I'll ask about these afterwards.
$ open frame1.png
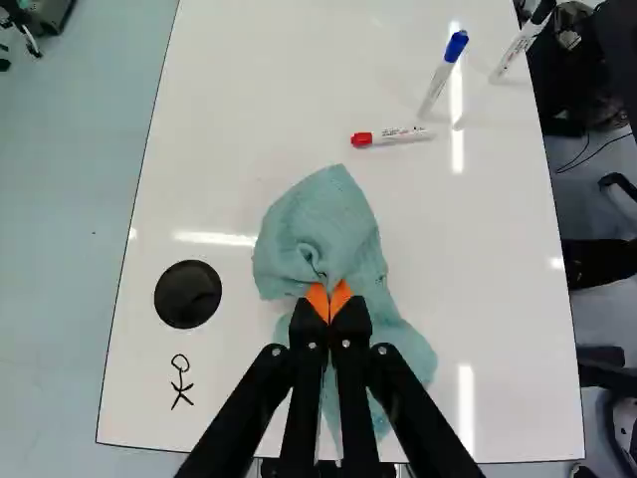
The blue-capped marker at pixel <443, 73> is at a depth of 28.9 centimetres.
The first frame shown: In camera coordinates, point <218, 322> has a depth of 31.2 centimetres.
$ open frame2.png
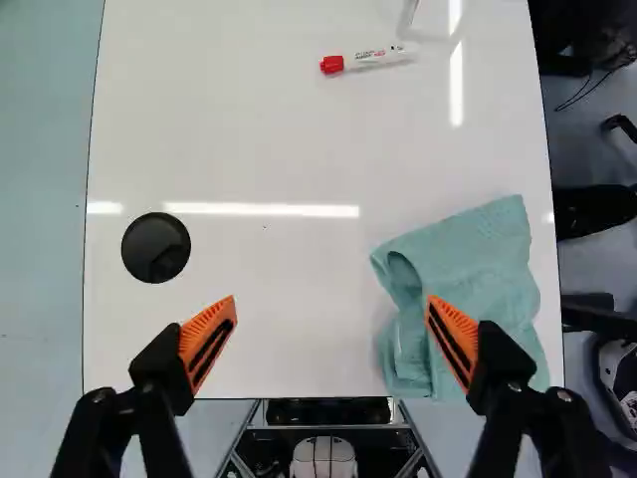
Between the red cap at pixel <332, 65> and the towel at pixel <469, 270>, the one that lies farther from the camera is the red cap.
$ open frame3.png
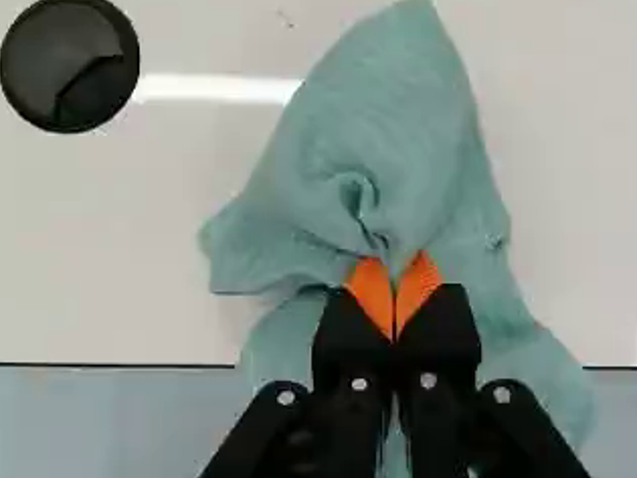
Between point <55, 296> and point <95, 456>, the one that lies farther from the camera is point <95, 456>.
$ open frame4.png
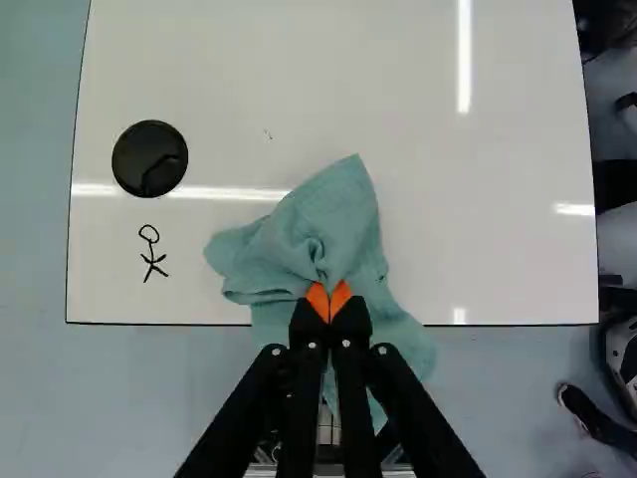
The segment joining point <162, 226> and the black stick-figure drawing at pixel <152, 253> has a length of 3.3 centimetres.
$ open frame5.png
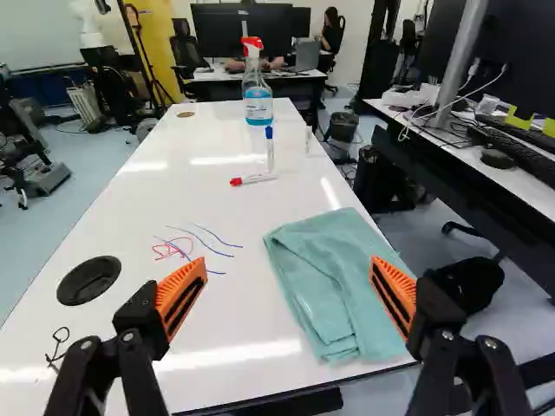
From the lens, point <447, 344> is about 9.8 centimetres away.
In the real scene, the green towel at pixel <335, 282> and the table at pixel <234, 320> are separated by 15.2 centimetres, point to point.
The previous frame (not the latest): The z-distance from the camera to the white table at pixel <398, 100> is 27.0 centimetres.
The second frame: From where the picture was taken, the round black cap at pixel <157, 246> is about 30.3 centimetres away.
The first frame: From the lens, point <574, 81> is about 97.2 centimetres away.
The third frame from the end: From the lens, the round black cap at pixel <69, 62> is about 32.1 centimetres away.
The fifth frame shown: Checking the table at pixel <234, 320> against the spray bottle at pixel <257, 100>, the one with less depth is the table.
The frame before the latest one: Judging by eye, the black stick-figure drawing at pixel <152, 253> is 27.0 centimetres from the camera.
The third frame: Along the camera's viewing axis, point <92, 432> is 118.1 centimetres out.
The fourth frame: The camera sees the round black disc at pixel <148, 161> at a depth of 27.1 centimetres.
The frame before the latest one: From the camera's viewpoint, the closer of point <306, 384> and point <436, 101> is point <306, 384>.
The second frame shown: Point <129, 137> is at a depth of 31.1 centimetres.
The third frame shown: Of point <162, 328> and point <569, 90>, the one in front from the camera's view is point <569, 90>.
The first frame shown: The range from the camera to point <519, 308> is 30.7 centimetres.
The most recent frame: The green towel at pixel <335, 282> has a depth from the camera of 30.8 centimetres.
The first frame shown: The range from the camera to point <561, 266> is 31.7 centimetres.
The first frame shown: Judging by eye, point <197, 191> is 34.6 centimetres from the camera.
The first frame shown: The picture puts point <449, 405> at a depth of 28.9 centimetres.
